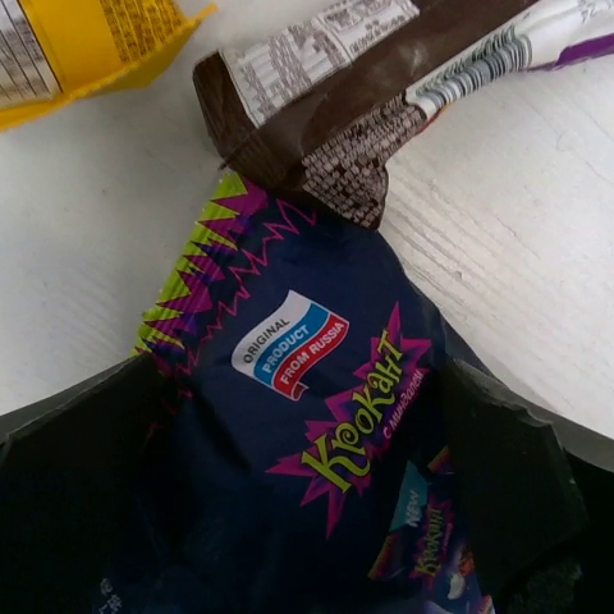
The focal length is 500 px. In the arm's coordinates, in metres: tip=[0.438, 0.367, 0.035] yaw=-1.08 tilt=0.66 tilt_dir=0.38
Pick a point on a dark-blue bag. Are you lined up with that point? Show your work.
Dark-blue bag: pixel (330, 486)
Going straight down, the gripper lands at: (296, 370)
Error right in the picture: about 0.006 m
Error up in the picture: about -0.012 m
Picture right, in the arm's axes = (cos(yaw), sin(yaw)) = (cos(-1.08), sin(-1.08)) = (0.471, -0.882)
Picture up, in the arm's axes = (-sin(yaw), cos(yaw)) = (0.882, 0.471)
Move = error right * picture right + error up * picture up = 0.006 * (0.471, -0.882) + (-0.012) * (0.882, 0.471) = (-0.008, -0.011) m
Goal = tip + move = (0.438, 0.367) + (-0.008, -0.011) = (0.430, 0.356) m
Length of the move = sqrt((-0.008)^2 + (-0.011)^2) = 0.014 m
Lined up (within 0.02 m)? 0.014 < 0.02, so yes
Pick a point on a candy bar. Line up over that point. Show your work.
Candy bar: pixel (407, 77)
Going straight down, the gripper lands at: (296, 370)
Error right in the picture: about 0.022 m
Error up in the picture: about 0.075 m
Picture right, in the arm's axes = (cos(yaw), sin(yaw)) = (cos(-1.08), sin(-1.08)) = (0.471, -0.882)
Picture up, in the arm's axes = (-sin(yaw), cos(yaw)) = (0.882, 0.471)
Move = error right * picture right + error up * picture up = 0.022 * (0.471, -0.882) + 0.075 * (0.882, 0.471) = (0.077, 0.016) m
Goal = tip + move = (0.438, 0.367) + (0.077, 0.016) = (0.515, 0.383) m
Length of the move = sqrt(0.077^2 + 0.016^2) = 0.079 m
Lined up to begin with (within 0.02 m)? 0.079 >= 0.02, so no
